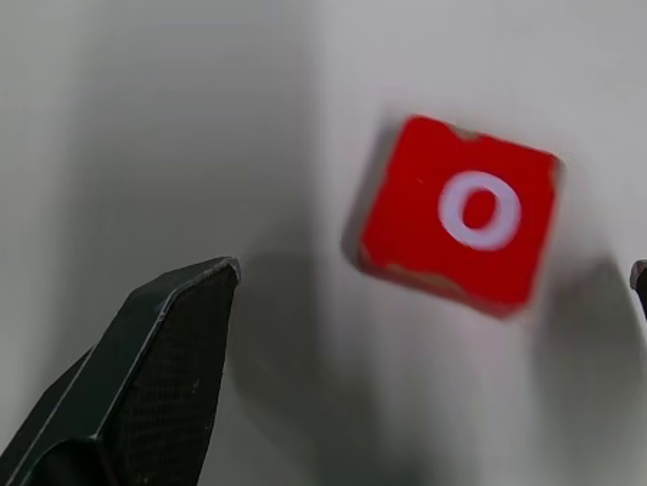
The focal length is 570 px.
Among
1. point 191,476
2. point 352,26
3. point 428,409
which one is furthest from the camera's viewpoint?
point 352,26

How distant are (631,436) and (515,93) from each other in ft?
0.229

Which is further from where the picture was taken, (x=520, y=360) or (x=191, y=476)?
(x=520, y=360)

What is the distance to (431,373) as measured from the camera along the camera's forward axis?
0.102 meters

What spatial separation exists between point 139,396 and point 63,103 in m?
0.079

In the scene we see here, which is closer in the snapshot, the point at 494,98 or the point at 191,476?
the point at 191,476

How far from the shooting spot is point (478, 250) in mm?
102

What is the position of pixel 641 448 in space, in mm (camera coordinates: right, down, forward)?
(56, 36, 98)

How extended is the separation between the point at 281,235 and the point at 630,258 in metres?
0.068

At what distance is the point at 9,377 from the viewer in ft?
0.332

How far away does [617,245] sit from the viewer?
108 millimetres

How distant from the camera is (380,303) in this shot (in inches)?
4.14

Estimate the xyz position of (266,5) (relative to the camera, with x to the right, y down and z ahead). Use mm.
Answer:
(-13, -53, 127)

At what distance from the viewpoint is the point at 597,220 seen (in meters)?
0.110

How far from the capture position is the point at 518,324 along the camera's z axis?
0.342ft

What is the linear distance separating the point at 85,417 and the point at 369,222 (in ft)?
0.198

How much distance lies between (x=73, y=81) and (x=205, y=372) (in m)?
0.074

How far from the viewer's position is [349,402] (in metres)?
0.100

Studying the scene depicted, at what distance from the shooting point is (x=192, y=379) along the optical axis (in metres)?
0.079

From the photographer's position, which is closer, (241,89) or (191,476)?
(191,476)

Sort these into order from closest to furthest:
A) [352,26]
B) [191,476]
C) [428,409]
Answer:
[191,476], [428,409], [352,26]

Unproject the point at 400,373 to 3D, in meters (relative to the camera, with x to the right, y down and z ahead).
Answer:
(0.014, 0.024, 0.102)
